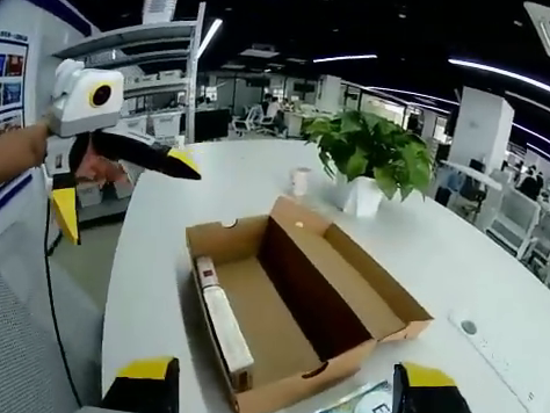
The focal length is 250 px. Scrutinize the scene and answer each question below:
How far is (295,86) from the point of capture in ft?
20.416

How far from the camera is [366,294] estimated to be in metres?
0.377

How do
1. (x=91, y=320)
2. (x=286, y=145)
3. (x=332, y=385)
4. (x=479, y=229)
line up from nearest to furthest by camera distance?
(x=332, y=385) < (x=91, y=320) < (x=286, y=145) < (x=479, y=229)

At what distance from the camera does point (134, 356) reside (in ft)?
0.795

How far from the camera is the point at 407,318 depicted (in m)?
0.317

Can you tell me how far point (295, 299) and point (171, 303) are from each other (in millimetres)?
199

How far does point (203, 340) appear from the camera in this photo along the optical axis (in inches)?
11.31

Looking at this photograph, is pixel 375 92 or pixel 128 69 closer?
pixel 128 69

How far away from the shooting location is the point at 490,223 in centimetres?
166.5

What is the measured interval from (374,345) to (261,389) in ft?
0.423

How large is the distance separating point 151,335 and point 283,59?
22.709ft

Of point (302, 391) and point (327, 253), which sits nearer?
point (302, 391)

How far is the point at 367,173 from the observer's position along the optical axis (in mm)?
601

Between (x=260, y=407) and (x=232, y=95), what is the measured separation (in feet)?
22.513

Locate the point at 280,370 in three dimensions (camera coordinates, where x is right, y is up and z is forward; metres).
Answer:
(0.005, -0.201, 0.253)

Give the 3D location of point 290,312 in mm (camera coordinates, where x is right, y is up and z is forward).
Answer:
(23, -161, 347)

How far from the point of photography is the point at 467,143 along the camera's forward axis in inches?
151.25

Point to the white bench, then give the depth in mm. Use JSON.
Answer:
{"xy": [450, 274], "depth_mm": 462}
